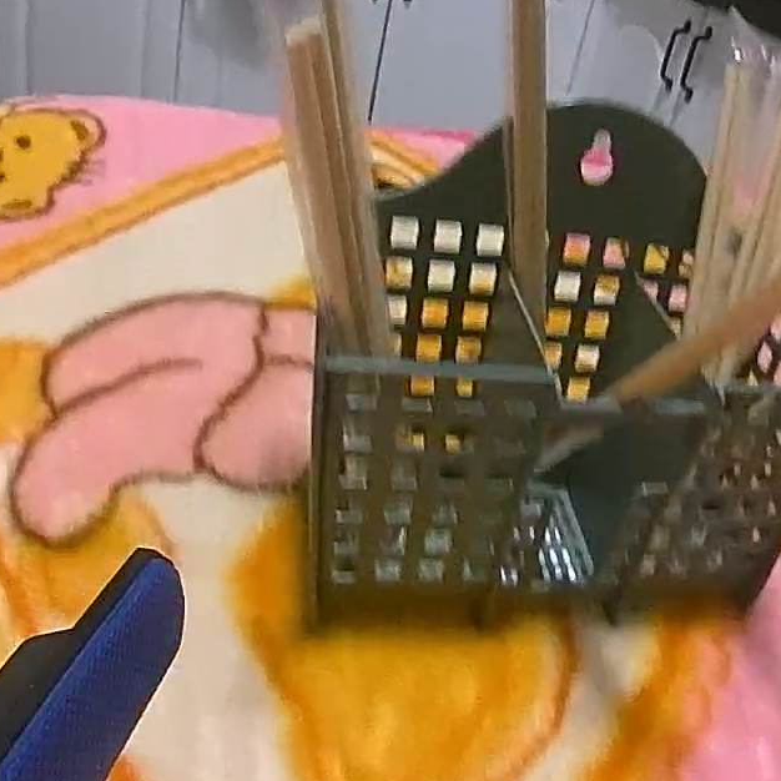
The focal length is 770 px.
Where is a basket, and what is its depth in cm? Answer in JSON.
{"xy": [438, 505], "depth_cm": 22.5}
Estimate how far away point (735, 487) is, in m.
0.245
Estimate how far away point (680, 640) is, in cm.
26.9
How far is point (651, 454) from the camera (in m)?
0.233
